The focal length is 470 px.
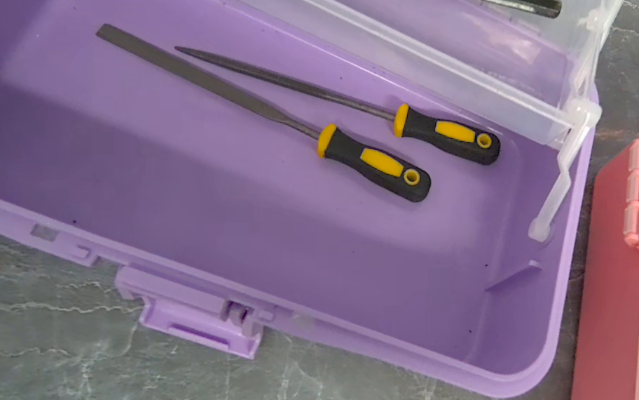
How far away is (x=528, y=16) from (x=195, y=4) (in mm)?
180

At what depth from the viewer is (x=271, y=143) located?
26.8cm

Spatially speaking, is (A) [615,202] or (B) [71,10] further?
(B) [71,10]

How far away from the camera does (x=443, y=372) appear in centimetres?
16.3

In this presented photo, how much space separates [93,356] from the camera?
23.3 centimetres

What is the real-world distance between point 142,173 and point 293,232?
73 millimetres

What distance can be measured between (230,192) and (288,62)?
7.8cm

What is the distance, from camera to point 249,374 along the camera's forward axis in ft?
0.757

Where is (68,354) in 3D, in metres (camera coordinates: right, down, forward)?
(-0.100, 0.062, 0.233)

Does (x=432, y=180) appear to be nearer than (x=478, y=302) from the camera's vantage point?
No

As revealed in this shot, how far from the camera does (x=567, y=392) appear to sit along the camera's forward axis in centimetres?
22.7

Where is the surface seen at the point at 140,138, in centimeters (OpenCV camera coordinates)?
(-8.1, -2.7, 26.6)

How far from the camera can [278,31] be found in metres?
0.290

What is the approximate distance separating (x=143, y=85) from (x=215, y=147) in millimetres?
45

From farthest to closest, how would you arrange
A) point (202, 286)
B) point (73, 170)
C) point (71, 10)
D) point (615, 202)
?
1. point (71, 10)
2. point (73, 170)
3. point (615, 202)
4. point (202, 286)

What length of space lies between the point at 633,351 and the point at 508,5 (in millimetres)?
157

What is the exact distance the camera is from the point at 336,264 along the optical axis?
24.8 cm

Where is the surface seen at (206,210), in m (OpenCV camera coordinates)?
(-0.051, 0.006, 0.255)

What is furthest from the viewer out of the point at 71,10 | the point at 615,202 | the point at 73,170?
the point at 71,10

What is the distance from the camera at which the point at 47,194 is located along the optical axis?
0.837 ft

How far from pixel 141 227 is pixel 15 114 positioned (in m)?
0.074

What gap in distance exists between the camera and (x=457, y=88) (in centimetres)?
17.9

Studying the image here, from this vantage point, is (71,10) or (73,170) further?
(71,10)
